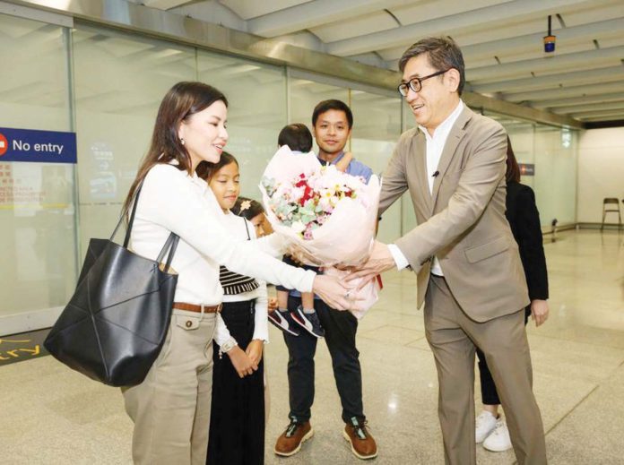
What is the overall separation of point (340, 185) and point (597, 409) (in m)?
2.53

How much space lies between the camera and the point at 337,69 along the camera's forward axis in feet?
25.4

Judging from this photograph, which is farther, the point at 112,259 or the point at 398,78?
the point at 398,78

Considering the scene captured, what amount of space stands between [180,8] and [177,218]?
5117mm

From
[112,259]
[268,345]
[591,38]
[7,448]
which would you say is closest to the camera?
[112,259]

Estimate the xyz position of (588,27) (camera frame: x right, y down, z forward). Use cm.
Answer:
(348, -258, 672)

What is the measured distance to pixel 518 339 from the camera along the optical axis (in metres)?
2.03

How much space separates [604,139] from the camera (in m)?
16.5

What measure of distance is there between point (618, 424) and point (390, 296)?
3.80 metres

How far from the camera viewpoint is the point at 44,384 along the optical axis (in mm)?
3725

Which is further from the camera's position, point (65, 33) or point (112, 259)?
point (65, 33)

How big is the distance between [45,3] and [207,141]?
4205 mm

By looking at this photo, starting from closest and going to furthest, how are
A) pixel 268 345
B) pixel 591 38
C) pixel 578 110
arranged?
pixel 268 345, pixel 591 38, pixel 578 110

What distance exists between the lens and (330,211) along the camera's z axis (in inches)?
64.6

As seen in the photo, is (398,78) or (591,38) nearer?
(591,38)

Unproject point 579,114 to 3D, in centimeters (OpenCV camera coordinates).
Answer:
(752, -333, 1503)

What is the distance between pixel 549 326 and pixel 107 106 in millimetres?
4973

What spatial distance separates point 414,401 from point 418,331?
167 cm

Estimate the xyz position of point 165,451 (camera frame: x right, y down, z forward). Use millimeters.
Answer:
(-421, 628, 1534)

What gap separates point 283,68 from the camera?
7.32 m

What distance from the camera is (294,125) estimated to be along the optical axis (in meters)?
2.74

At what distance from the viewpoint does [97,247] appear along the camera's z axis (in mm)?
1562

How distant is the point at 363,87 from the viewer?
8.74 m
